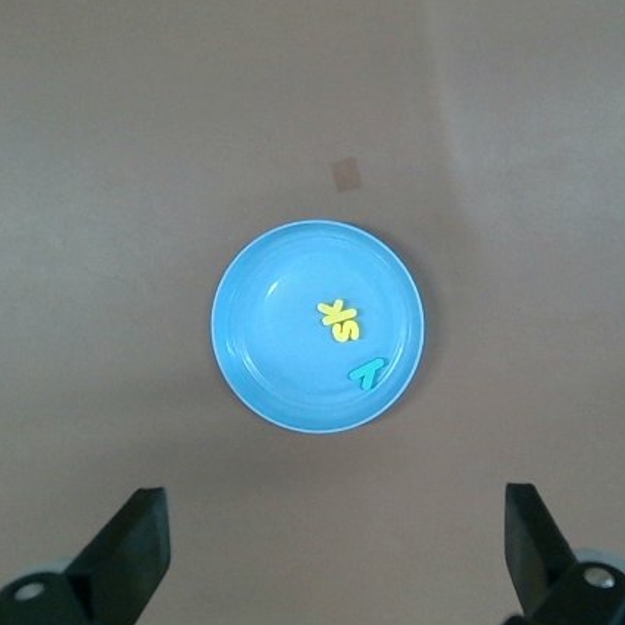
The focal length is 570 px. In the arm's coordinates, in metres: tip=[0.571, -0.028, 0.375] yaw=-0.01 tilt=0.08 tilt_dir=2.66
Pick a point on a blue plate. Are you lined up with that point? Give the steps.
Blue plate: pixel (269, 350)
Going straight down, the gripper lands at: (392, 326)
Error right in the image: about -0.119 m
Error up in the image: about -0.023 m
Image right, in the arm's axes = (cos(yaw), sin(yaw)) = (cos(-0.01), sin(-0.01)) = (1.000, -0.010)
Image up, in the arm's axes = (-sin(yaw), cos(yaw)) = (0.010, 1.000)
Move = error right * image right + error up * image up = -0.119 * (1.000, -0.010) + (-0.023) * (0.010, 1.000) = (-0.119, -0.022) m
Target = tip + move = (0.571, -0.028) + (-0.119, -0.022) = (0.452, -0.050) m
Length of the move = sqrt((-0.119)^2 + (-0.022)^2) = 0.121 m
Lined up (within 0.02 m)? 0.121 >= 0.02, so no
